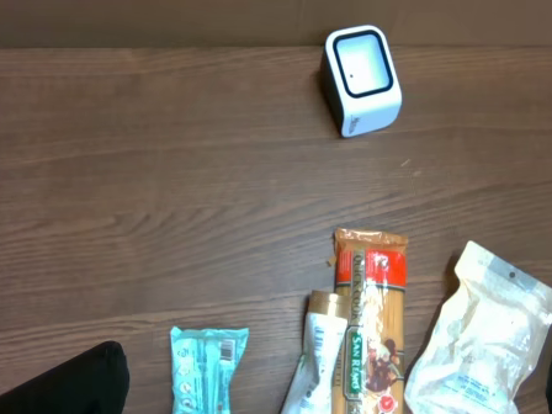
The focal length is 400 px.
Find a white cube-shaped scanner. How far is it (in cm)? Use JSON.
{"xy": [360, 84], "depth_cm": 53.1}
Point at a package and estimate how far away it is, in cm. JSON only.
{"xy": [478, 359], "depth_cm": 48.7}
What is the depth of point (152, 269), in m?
0.480
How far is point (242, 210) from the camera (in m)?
0.523
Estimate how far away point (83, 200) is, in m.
0.492
